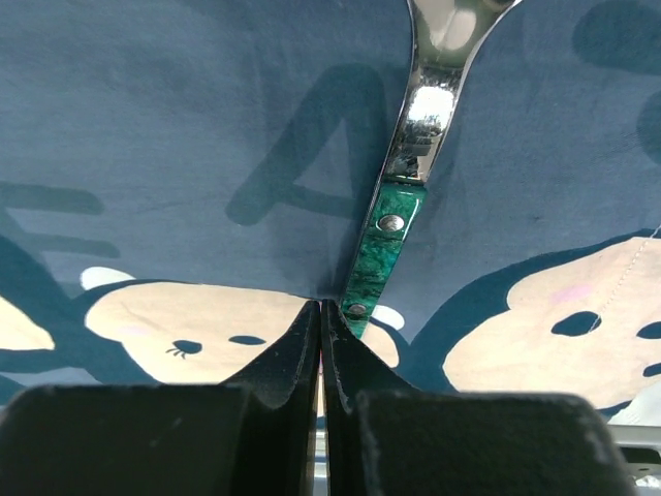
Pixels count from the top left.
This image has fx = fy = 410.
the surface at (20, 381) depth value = 232 mm
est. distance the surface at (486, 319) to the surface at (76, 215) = 147 mm
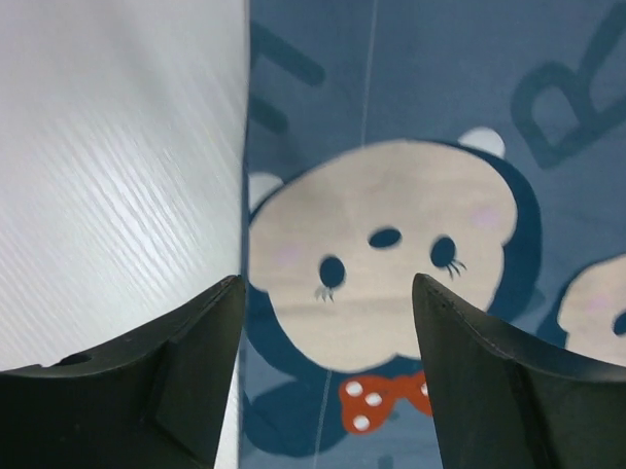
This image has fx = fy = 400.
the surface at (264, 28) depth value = 150 mm
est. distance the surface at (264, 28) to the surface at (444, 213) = 113 mm
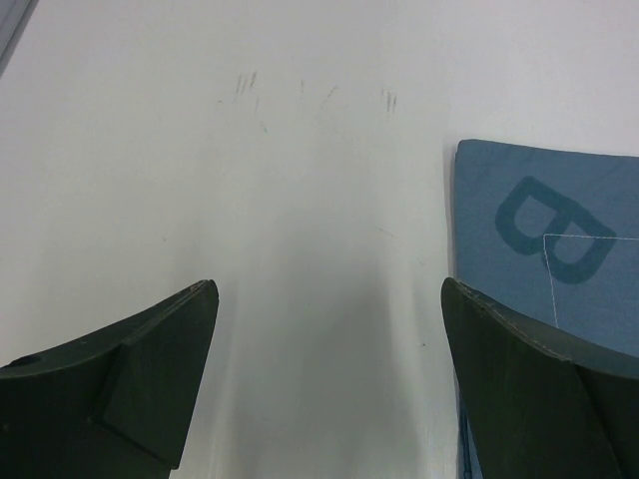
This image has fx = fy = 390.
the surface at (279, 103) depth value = 244 mm
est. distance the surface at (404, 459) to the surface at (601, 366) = 120 mm
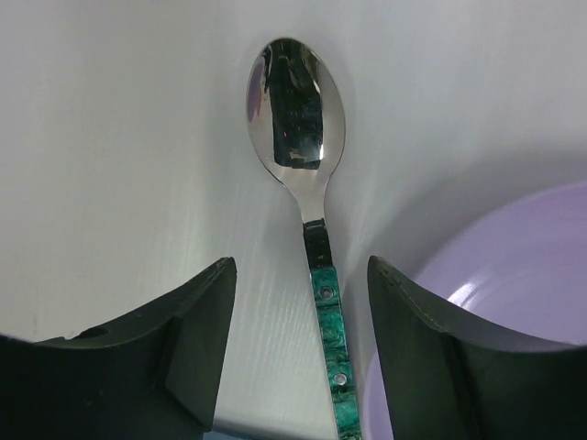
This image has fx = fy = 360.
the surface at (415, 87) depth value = 159 mm
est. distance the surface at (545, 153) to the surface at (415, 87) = 66 mm
